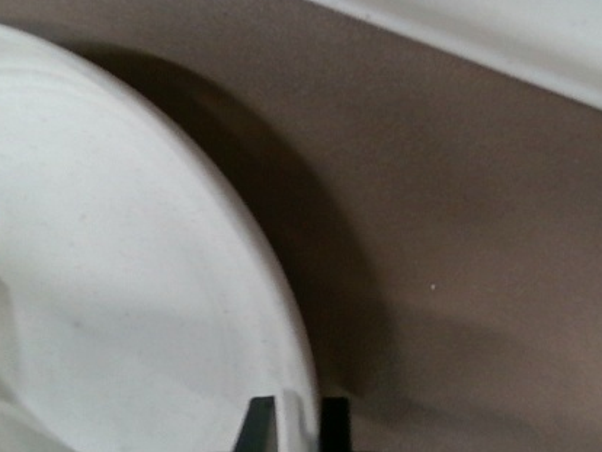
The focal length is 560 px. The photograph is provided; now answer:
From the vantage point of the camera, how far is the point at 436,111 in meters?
0.127

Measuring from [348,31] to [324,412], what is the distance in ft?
0.317

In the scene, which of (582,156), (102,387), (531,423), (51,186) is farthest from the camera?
(102,387)

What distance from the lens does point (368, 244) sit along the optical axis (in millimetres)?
145

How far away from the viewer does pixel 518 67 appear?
11.2cm

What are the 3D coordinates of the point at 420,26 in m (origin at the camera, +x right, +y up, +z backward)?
(0.026, 0.042, -0.118)

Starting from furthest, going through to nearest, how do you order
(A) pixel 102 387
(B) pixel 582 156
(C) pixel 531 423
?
(A) pixel 102 387 → (C) pixel 531 423 → (B) pixel 582 156

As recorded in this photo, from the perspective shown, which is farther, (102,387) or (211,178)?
(102,387)

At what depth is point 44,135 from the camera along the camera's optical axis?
0.550ft

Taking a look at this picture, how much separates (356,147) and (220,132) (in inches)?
1.54

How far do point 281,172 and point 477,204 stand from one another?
0.168 feet

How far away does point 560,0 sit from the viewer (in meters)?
0.107

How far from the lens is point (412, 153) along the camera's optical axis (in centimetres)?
13.2

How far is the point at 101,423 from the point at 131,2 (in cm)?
14.5

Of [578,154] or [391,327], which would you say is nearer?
[578,154]

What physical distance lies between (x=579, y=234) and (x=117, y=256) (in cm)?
12.8

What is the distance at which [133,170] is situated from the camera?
158 millimetres

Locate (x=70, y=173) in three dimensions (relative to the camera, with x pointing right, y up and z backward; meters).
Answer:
(-0.067, 0.015, -0.169)

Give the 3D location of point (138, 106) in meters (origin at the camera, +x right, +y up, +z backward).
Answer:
(-0.038, 0.028, -0.134)

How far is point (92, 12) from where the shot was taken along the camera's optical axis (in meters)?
0.158

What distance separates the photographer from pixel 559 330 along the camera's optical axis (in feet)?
0.430

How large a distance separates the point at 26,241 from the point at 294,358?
0.344ft

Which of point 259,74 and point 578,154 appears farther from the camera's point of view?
point 259,74
